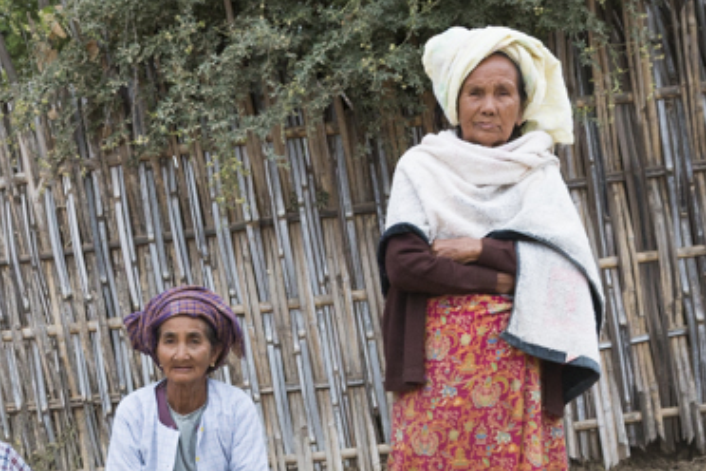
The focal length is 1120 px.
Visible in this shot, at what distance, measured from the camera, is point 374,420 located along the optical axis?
4446 mm

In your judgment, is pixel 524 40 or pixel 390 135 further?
pixel 390 135

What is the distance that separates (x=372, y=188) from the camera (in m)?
4.42

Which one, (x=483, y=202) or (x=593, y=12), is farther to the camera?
(x=593, y=12)

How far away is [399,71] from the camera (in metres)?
4.08

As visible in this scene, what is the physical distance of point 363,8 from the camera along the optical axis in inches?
161

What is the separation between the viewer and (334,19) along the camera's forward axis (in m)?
4.21

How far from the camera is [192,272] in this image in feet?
14.9

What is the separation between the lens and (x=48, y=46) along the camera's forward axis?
4.68 metres

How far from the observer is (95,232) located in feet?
15.2

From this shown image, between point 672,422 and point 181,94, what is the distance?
7.46 feet

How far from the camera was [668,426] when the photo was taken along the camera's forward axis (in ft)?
14.5

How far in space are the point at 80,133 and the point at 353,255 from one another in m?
1.27

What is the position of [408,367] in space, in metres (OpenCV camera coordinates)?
(0.14, 0.33, 2.78)

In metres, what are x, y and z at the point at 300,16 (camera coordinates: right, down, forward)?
(-0.20, -0.81, 4.26)

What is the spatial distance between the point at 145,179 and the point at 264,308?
0.74 m

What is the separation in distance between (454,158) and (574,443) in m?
1.92

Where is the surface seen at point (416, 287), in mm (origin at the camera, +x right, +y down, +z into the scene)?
(153, 131, 2785)

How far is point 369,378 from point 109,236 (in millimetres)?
1247

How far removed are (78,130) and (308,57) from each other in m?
1.15

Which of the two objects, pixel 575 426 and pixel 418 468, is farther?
pixel 575 426
